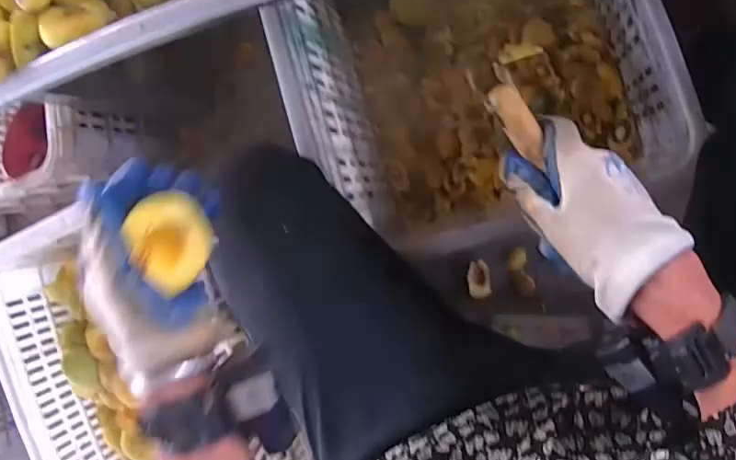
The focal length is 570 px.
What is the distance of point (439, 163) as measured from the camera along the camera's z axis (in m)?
0.701

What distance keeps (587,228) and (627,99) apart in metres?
0.391

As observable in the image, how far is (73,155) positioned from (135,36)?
36.1 centimetres

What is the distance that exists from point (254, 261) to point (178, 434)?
14.3 cm

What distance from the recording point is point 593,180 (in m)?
0.304

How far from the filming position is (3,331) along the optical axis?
0.654m

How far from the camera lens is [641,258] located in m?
0.287

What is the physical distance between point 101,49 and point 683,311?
16.68 inches

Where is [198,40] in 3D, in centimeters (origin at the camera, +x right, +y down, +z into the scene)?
(-26.1, -28.6, 80.5)

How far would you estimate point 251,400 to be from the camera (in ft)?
1.113

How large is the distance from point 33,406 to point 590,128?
814mm

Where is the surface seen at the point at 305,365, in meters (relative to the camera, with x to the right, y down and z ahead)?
(-0.049, 0.103, 0.425)

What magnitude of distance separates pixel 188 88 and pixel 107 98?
141mm

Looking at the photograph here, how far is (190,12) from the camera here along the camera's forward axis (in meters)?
0.351

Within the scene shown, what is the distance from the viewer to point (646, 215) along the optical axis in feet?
0.987

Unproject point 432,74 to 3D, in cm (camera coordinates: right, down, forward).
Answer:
(8.2, -20.0, 71.1)

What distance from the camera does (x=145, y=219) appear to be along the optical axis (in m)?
0.350

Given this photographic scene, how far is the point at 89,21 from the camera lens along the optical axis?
1.301ft
